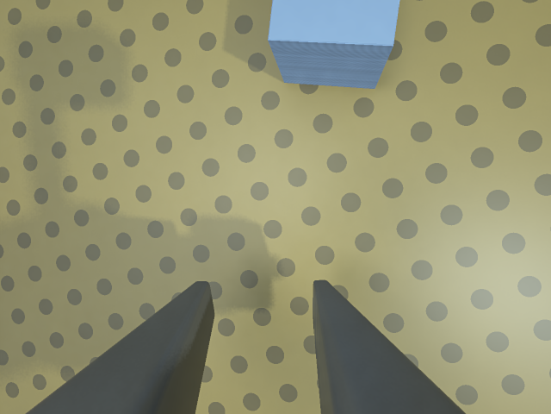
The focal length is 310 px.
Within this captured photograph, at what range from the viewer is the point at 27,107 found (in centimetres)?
18.4

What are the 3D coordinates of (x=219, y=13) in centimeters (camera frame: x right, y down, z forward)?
(-2.9, -10.0, 16.3)

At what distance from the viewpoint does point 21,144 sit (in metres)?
0.185

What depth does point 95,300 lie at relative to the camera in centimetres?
18.1

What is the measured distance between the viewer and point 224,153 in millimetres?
165

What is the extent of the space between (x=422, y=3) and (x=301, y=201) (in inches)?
4.26

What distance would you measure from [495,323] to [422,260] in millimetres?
43

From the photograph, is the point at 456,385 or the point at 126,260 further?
the point at 126,260

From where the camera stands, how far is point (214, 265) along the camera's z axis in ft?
0.550

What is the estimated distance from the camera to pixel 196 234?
16.9 cm

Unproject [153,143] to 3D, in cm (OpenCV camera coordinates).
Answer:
(-6.7, -3.5, 17.1)

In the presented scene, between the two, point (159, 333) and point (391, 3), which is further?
point (391, 3)

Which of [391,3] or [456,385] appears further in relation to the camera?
[456,385]

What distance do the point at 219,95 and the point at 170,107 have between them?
0.028 m

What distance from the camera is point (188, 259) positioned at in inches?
6.69

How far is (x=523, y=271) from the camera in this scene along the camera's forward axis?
5.63 inches

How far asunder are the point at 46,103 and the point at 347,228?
18.4cm
